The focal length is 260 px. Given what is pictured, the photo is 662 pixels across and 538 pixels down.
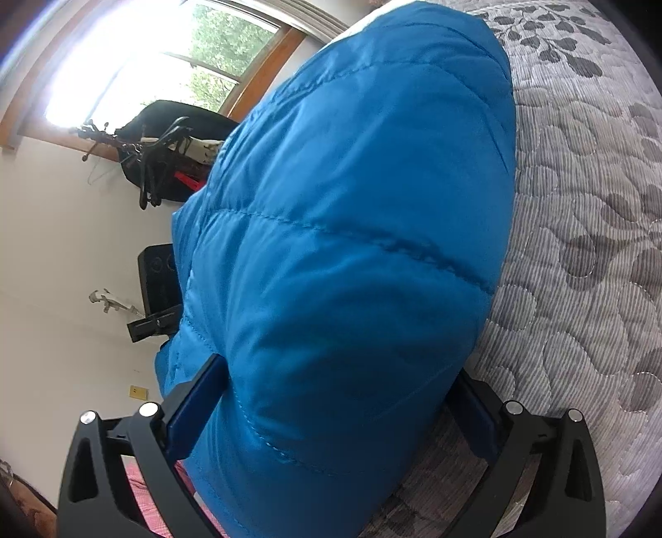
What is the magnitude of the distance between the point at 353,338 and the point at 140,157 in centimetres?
131.6

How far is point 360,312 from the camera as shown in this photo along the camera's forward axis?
2.38 inches

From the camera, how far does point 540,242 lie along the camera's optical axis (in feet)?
0.274

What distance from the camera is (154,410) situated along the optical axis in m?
0.062

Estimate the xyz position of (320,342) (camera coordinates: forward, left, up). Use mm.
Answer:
(62, 3, -15)

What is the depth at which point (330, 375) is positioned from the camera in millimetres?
64

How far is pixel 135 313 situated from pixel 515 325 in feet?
4.880

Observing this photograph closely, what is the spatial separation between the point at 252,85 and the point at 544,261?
1.816 m

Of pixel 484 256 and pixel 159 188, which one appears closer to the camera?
pixel 484 256

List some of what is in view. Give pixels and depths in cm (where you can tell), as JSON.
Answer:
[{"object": "jacket", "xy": [352, 248], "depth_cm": 6.1}, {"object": "window", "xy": [166, 54]}]

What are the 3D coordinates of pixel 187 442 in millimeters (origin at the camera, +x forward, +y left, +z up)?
(68, 52, -58)

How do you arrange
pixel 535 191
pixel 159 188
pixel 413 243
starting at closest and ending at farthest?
1. pixel 413 243
2. pixel 535 191
3. pixel 159 188

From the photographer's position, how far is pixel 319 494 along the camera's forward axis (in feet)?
0.242

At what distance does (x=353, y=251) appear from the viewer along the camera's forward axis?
61 millimetres

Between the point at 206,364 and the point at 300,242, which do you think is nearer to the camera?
the point at 300,242

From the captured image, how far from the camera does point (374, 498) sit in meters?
0.083

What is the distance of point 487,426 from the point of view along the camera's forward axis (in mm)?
61

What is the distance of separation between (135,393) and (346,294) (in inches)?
50.85
